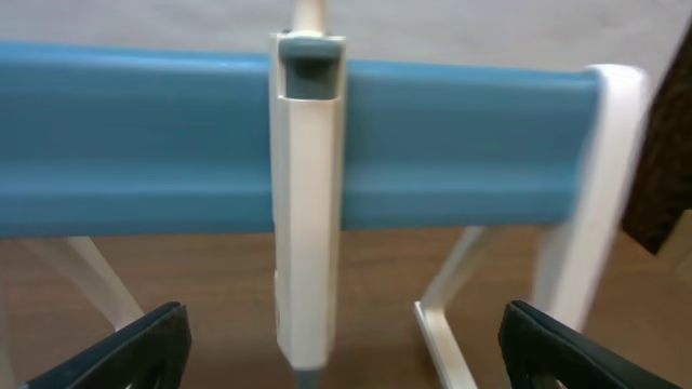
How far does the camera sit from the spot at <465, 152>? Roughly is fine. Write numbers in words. One hundred sixty-three millimetres.
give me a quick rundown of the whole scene A glossy blue horizontal panel with white supports stands on a brown surface, with a slim white upright object in front of it. Two dark gripper fingers poke in at the bottom, and the background is a plain pale grey. The view is fairly blurry.
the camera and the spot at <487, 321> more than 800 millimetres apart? No.
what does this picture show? A close, blurry wrist-camera view of a blue and white stand-like structure with a white upright piece in front and two dark gripper fingertips below.
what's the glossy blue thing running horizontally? It's a smooth blue bar or panel that looks like part of a stand with white supports.
